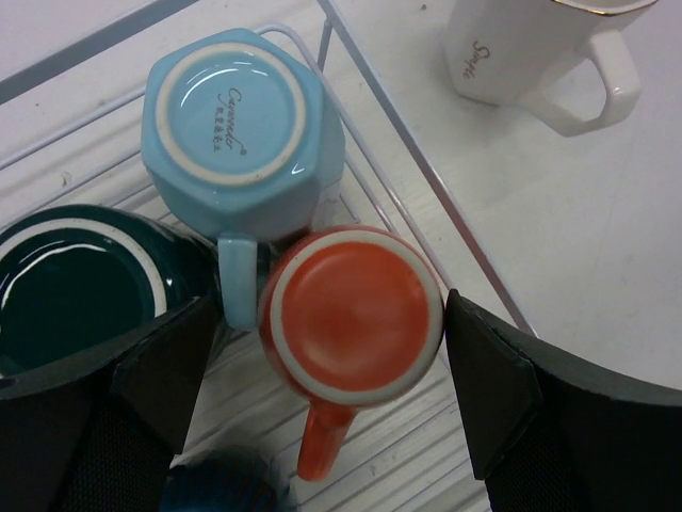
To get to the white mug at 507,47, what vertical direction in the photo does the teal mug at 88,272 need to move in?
Up.

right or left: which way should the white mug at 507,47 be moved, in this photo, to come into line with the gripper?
Left.

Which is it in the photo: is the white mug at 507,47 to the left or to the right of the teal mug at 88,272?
Right.

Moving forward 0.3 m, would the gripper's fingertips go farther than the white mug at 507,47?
Yes.

